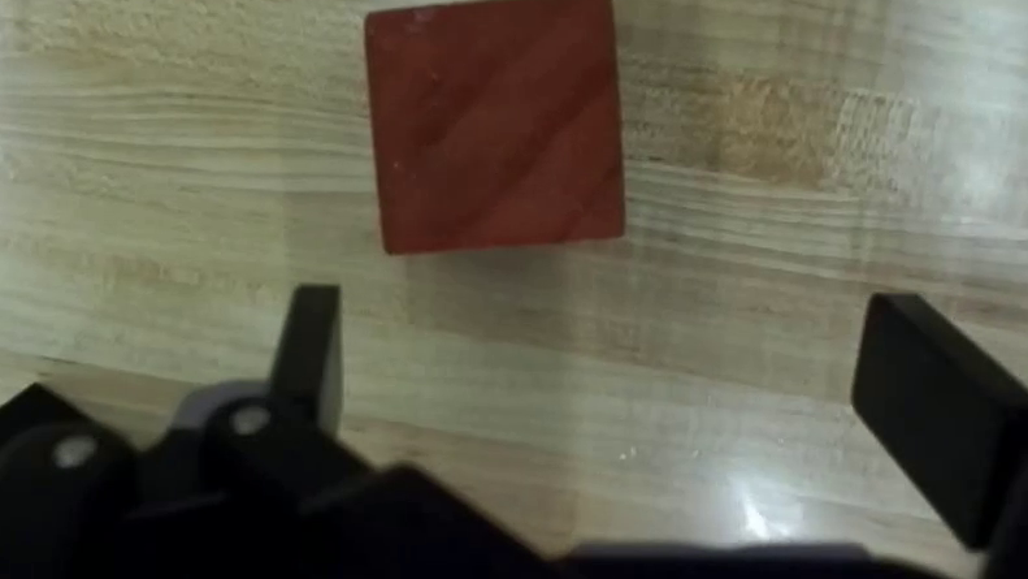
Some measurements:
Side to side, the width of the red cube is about 4.8 centimetres.
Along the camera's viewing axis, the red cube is 18.4 centimetres out.
